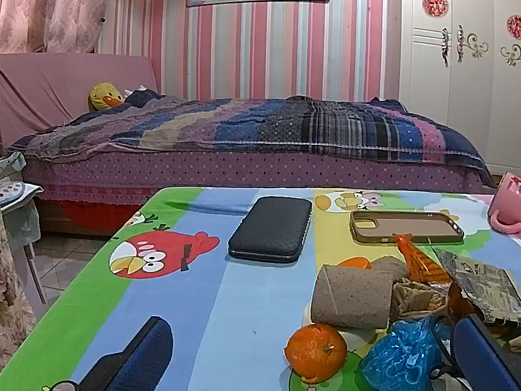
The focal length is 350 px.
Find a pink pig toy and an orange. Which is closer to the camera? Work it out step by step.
Pink pig toy: pixel (513, 207), depth: about 45.3 cm
Orange: pixel (315, 350), depth: about 21.6 cm
Compare the depths: 21.6 < 45.3
Answer: orange
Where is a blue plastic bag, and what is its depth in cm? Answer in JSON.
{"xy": [399, 362], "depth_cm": 17.3}
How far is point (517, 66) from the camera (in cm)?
224.7
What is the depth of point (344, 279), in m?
0.241
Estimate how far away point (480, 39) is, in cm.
219.9
